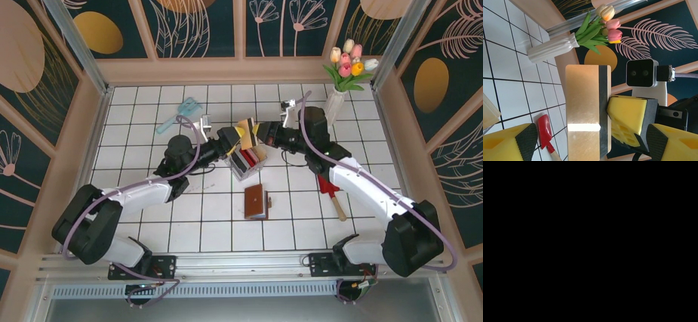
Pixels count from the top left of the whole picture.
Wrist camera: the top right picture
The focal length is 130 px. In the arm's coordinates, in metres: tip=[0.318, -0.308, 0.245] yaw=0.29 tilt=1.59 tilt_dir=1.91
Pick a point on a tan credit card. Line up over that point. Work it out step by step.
Tan credit card: at (584, 101)
Going straight down, the gripper lands at: (573, 134)
Error right in the picture ~ -0.015 m, after correcting for the viewing angle (in raw pixels, the point is right of the landing spot)
Error up in the picture ~ 0.017 m
Picture right, in the arm's axes = (cos(yaw), sin(yaw)) = (cos(0.29), sin(0.29)) = (0.958, 0.286)
Picture up, in the arm's axes = (-sin(yaw), cos(yaw)) = (-0.286, 0.958)
Move = error right * picture right + error up * picture up = -0.015 * (0.958, 0.286) + 0.017 * (-0.286, 0.958) = (-0.019, 0.012) m
New position = tip + move = (0.318, -0.308) + (-0.019, 0.012) = (0.299, -0.296) m
Length of the move = sqrt((-0.019)**2 + 0.012**2) = 0.022 m
Already lined up (within 0.02 m)? 0.022 >= 0.02, so no
